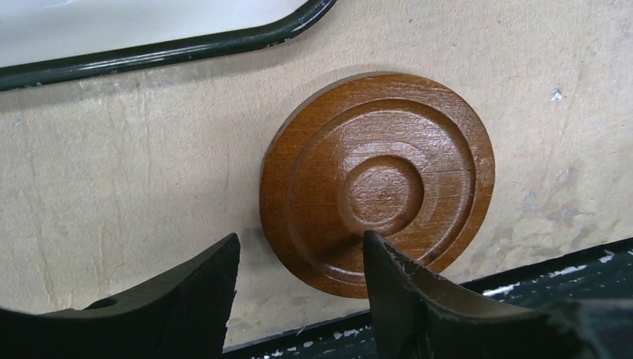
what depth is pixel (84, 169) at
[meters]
approximately 0.136 m
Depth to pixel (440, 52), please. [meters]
approximately 0.140 m
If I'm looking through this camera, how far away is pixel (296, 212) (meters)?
approximately 0.149 m
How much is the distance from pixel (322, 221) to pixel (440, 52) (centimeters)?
approximately 9.0 cm
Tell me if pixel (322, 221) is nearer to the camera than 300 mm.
yes
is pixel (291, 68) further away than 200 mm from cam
no
